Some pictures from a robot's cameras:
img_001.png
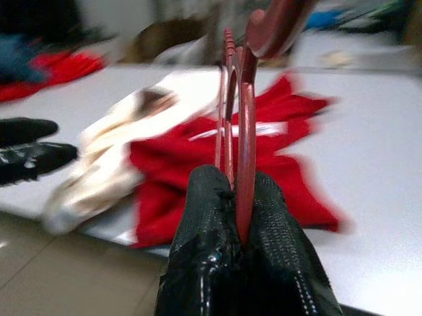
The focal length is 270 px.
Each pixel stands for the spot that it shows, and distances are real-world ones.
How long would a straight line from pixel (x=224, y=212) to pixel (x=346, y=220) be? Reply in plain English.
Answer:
Straight-line distance, pixel (x=224, y=212) to pixel (x=346, y=220): 26.5 centimeters.
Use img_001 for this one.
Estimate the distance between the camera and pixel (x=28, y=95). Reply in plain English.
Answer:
Measured from the camera, pixel (x=28, y=95) is 77.5 centimeters away.
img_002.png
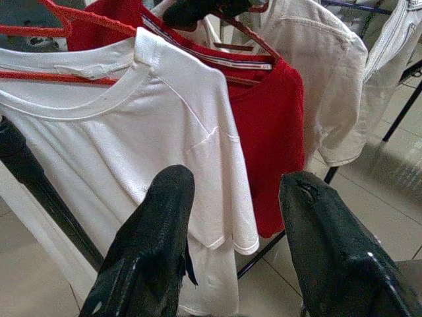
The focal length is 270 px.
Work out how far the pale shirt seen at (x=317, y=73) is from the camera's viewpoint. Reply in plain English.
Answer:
Relative to the camera, the pale shirt seen at (x=317, y=73) sits at a depth of 40.6 centimeters.
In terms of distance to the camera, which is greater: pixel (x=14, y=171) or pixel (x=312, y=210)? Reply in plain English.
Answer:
Seen from the camera, of pixel (x=14, y=171) and pixel (x=312, y=210) the further one is pixel (x=14, y=171).
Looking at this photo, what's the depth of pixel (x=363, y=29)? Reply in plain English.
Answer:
Relative to the camera, pixel (x=363, y=29) sits at a depth of 51.0 centimeters.
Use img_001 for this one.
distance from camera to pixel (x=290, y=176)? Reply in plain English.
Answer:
Along the camera's viewing axis, pixel (x=290, y=176) is 31.9 centimeters out.
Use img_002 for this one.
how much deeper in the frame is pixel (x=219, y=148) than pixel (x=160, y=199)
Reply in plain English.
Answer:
Relative to pixel (x=160, y=199), pixel (x=219, y=148) is further back by 22.6 centimeters.
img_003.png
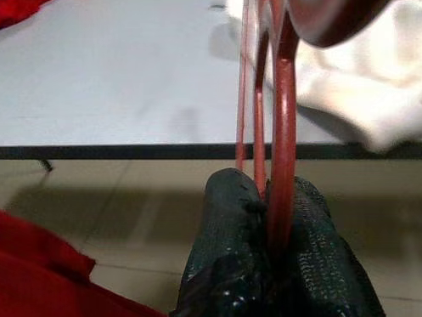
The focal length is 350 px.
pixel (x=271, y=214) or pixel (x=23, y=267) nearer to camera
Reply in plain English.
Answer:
Of pixel (x=23, y=267) and pixel (x=271, y=214), the one nearer the lens is pixel (x=271, y=214).
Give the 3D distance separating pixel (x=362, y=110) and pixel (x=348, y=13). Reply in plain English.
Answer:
From pixel (x=362, y=110) to pixel (x=348, y=13) it is 14.1 centimeters.
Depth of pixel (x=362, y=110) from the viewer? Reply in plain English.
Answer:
Measured from the camera, pixel (x=362, y=110) is 17.5 centimeters away.
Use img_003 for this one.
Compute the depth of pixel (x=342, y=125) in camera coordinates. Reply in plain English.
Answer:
Pixel (x=342, y=125) appears at a camera distance of 20.3 centimeters.
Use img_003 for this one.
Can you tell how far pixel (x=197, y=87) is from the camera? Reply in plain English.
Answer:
Along the camera's viewing axis, pixel (x=197, y=87) is 27.9 centimeters out.
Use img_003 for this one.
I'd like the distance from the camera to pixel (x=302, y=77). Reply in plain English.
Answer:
Pixel (x=302, y=77) is at a depth of 22.8 centimeters.
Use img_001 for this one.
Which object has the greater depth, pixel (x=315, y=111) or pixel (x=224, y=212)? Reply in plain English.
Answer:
Between pixel (x=224, y=212) and pixel (x=315, y=111), the one that lies farther from the camera is pixel (x=315, y=111).
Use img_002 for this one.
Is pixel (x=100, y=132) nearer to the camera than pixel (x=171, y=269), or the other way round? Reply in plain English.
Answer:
Between pixel (x=171, y=269) and pixel (x=100, y=132), the one that comes first in depth is pixel (x=171, y=269).
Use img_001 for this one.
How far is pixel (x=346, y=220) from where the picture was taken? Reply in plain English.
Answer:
From where the picture was taken, pixel (x=346, y=220) is about 28.2 centimeters away.
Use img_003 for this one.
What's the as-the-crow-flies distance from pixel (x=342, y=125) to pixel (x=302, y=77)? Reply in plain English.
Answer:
The distance from pixel (x=342, y=125) to pixel (x=302, y=77) is 4.6 centimeters.
